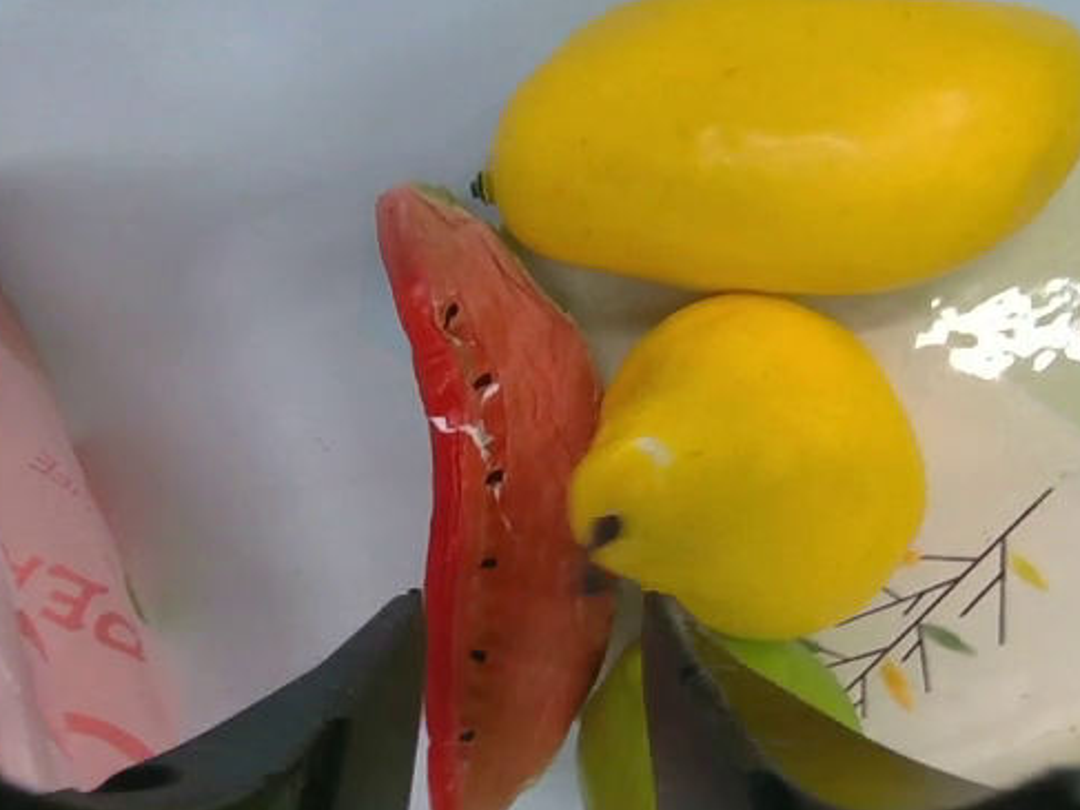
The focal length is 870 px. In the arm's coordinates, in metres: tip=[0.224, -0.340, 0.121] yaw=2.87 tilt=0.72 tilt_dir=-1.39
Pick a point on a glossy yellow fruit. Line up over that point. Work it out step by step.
Glossy yellow fruit: pixel (779, 136)
Where the gripper would land: (670, 494)
Offset right in the picture: about 0.032 m
Offset up in the picture: about 0.082 m
Picture right, in the arm's axes = (cos(yaw), sin(yaw)) = (cos(2.87), sin(2.87)) = (-0.963, 0.268)
Picture up, in the arm's axes = (-sin(yaw), cos(yaw)) = (-0.268, -0.963)
Move = offset right * picture right + offset up * picture up = 0.032 * (-0.963, 0.268) + 0.082 * (-0.268, -0.963) = (-0.053, -0.070) m
Target = tip + move = (0.224, -0.340) + (-0.053, -0.070) = (0.171, -0.410) m
Length of the move = sqrt((-0.053)^2 + (-0.070)^2) = 0.088 m
Lined up before moving (within 0.02 m)? 0.088 >= 0.02, so no
